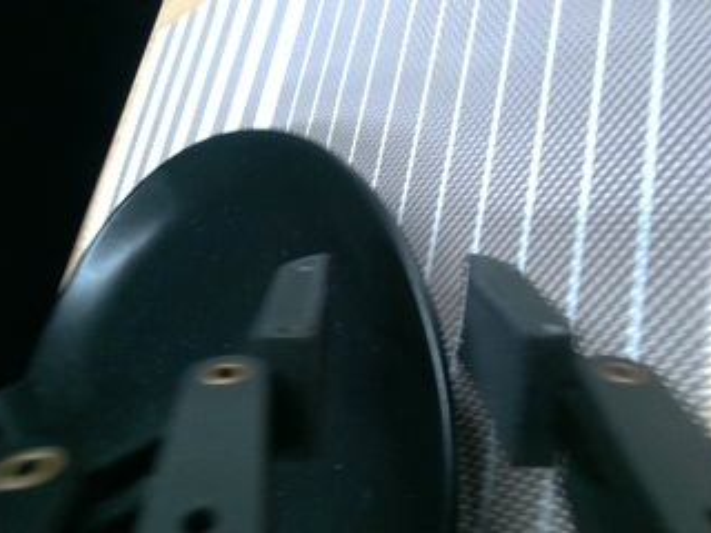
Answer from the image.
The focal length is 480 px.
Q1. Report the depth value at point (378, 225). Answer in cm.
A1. 11.3 centimeters

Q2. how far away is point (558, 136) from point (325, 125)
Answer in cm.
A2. 8.7 centimeters

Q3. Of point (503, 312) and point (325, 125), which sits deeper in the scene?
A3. Point (325, 125)

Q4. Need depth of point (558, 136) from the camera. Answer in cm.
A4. 11.9 centimeters

